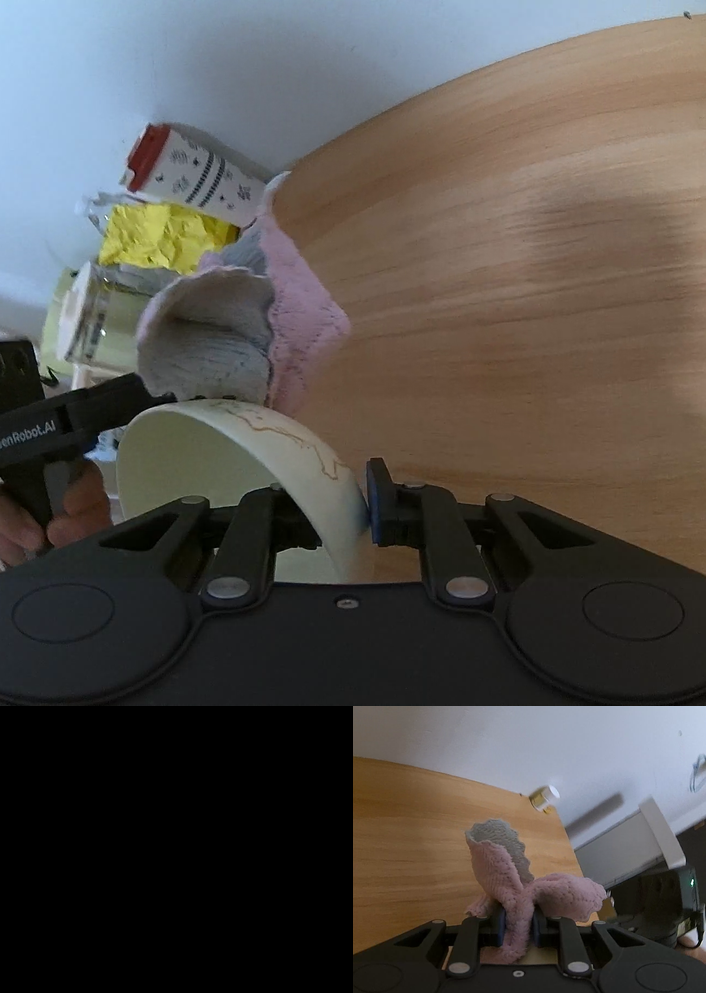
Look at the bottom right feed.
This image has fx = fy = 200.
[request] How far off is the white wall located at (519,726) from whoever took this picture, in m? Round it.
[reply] 0.35 m.
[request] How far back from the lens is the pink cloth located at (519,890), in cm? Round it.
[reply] 13 cm.
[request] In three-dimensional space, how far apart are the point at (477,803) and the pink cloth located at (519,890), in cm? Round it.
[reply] 32 cm.
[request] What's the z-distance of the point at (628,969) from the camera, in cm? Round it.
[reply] 6 cm.
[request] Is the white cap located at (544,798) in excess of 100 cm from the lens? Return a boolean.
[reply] False
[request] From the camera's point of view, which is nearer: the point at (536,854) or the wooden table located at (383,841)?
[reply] The wooden table located at (383,841).
